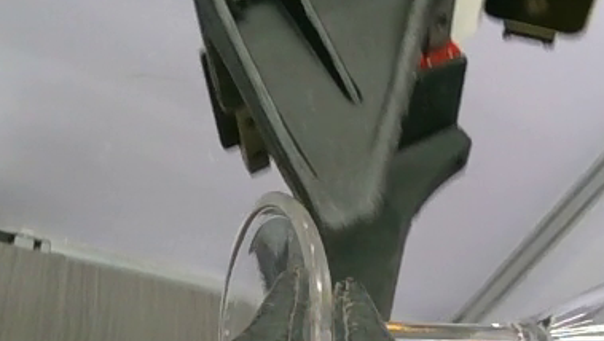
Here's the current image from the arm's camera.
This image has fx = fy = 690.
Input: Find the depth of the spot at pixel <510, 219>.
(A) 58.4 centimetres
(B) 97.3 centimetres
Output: B
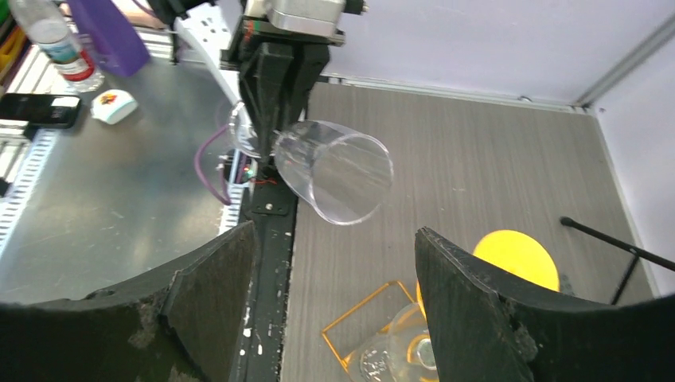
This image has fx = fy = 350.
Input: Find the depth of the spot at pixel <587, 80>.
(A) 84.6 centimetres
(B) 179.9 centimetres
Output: A
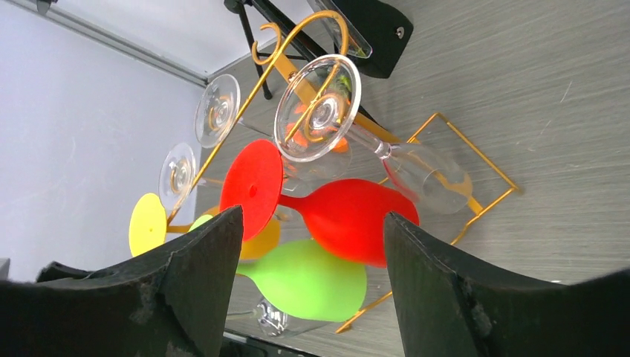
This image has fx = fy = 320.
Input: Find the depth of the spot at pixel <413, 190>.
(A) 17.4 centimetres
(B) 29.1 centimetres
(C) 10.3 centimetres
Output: B
